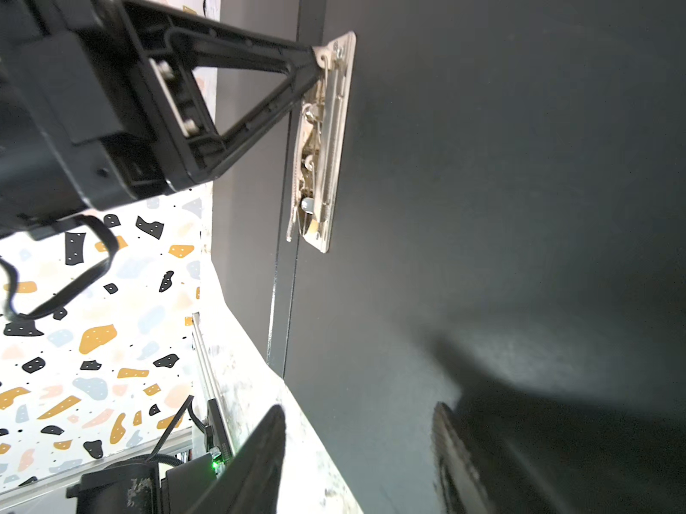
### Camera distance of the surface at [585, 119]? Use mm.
58 millimeters

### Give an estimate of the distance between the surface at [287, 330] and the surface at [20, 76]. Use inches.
6.5 inches

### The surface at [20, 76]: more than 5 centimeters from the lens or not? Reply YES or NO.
YES

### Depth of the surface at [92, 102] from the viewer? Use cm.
9.4 centimeters

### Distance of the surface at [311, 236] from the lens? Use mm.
168 millimeters

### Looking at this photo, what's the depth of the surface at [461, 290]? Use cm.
8.8 centimeters

